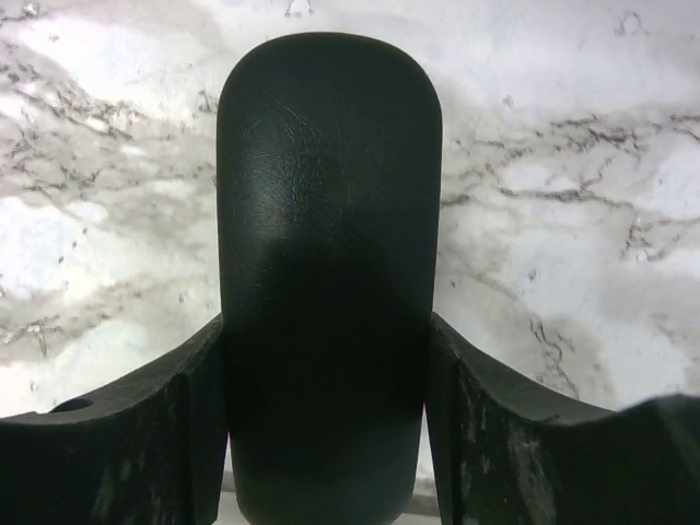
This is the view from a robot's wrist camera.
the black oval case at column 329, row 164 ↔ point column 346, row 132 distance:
0.01 meters
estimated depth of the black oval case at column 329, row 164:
0.11 meters
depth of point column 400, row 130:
0.11 meters
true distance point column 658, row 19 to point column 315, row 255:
0.13 meters
